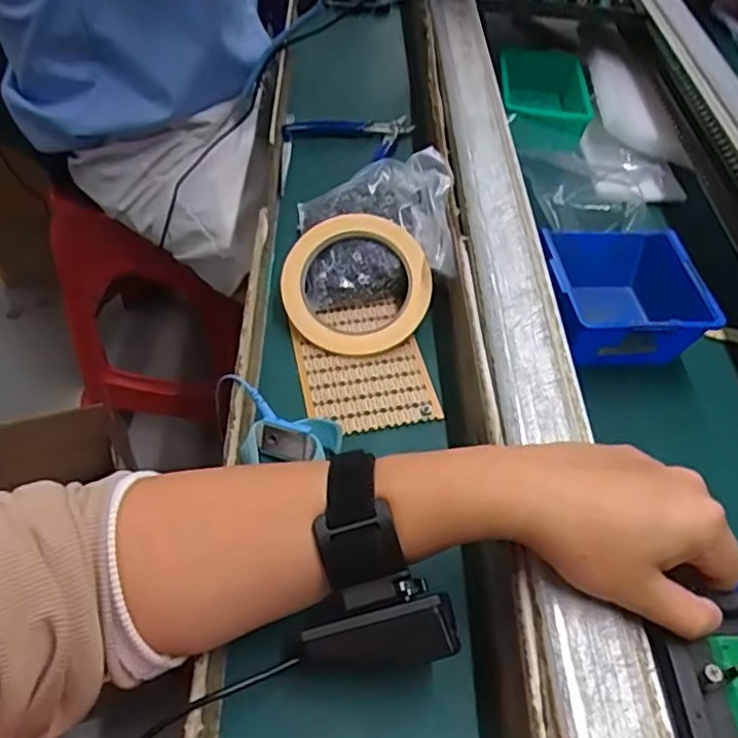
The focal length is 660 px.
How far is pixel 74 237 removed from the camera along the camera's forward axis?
105.4cm

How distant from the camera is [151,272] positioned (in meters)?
1.040

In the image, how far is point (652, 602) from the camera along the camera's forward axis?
28.1 centimetres

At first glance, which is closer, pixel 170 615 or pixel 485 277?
pixel 170 615

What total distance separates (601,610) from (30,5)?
2.554 ft

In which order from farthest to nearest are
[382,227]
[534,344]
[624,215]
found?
1. [624,215]
2. [382,227]
3. [534,344]

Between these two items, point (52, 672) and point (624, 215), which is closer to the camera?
point (52, 672)

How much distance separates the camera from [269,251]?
1.730ft

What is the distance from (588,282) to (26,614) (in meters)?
0.526

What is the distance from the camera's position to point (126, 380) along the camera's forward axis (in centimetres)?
117.5

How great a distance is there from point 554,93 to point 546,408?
61.7 centimetres

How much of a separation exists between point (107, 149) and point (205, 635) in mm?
683

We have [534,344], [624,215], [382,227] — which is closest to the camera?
[534,344]

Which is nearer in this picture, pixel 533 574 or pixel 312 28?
pixel 533 574

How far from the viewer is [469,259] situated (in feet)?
1.497

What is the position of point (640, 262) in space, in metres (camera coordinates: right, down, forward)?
(0.252, -0.099, 0.614)

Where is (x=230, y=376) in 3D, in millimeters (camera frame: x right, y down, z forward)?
(-88, 5, 422)

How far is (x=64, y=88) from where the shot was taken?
78.4cm

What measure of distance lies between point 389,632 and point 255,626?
2.43 inches

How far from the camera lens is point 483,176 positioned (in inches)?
20.40

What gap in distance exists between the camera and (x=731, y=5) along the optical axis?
3.541 ft

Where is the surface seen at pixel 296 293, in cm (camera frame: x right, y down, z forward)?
(-5.2, -5.4, 47.6)

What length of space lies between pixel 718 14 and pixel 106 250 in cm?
106.1
